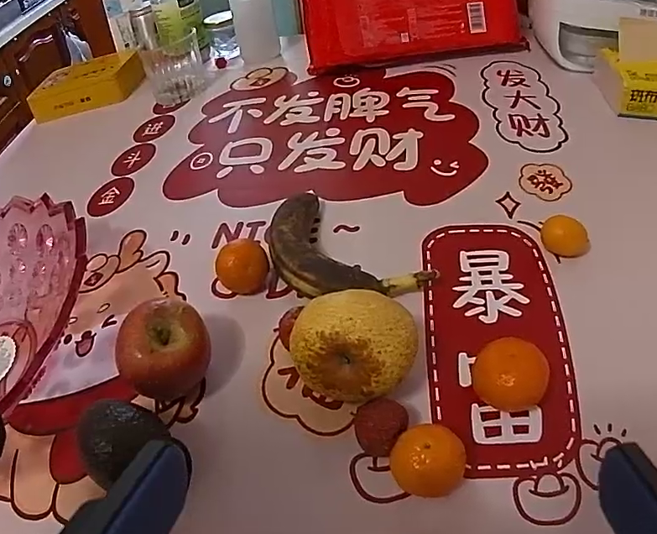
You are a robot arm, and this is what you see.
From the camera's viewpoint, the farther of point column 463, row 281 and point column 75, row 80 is point column 75, row 80.
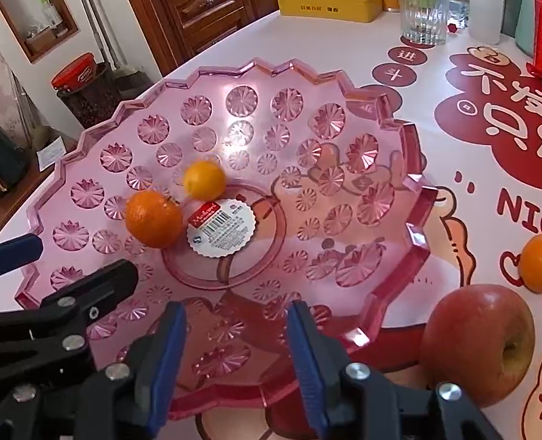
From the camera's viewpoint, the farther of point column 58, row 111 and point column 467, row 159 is point column 58, row 111.
